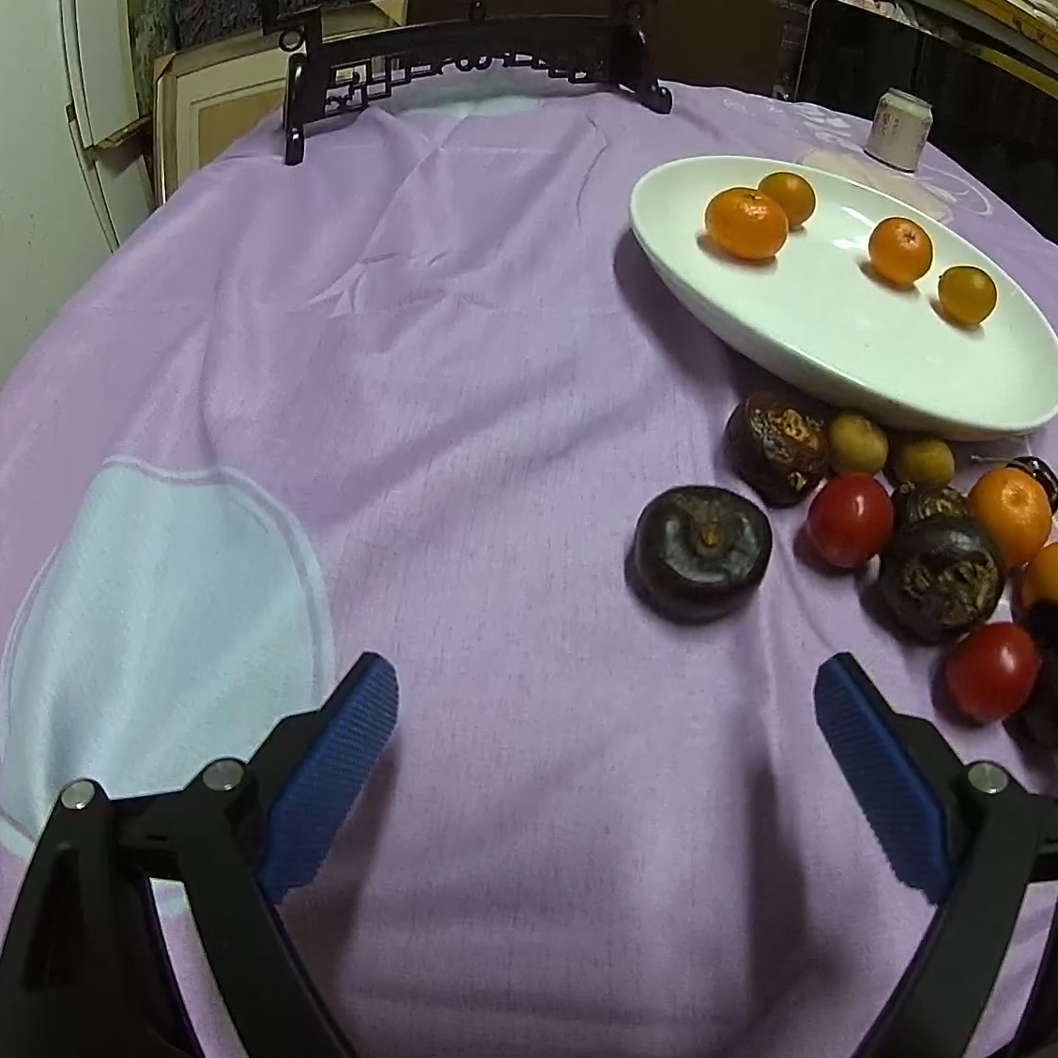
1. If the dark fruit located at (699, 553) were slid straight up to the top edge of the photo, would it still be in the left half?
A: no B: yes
A: no
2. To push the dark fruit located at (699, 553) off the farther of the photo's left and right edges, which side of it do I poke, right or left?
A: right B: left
A: right
